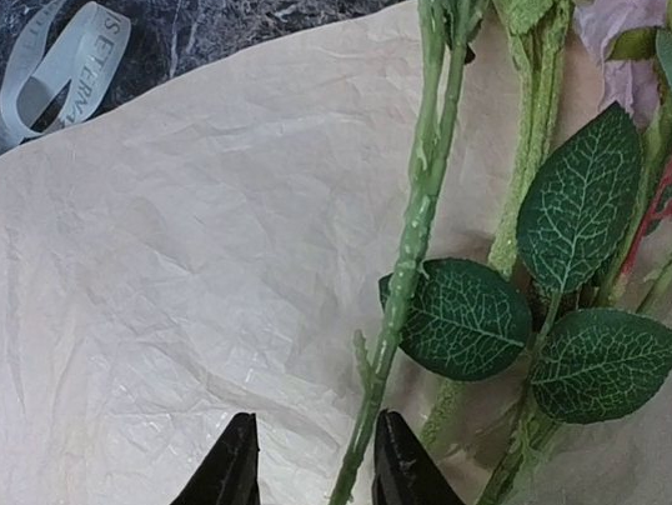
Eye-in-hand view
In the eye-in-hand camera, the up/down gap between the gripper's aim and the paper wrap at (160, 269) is 0.3 centimetres up.
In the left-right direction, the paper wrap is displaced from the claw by 5.8 centimetres to the left.
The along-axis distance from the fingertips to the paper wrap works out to 6.6 centimetres.
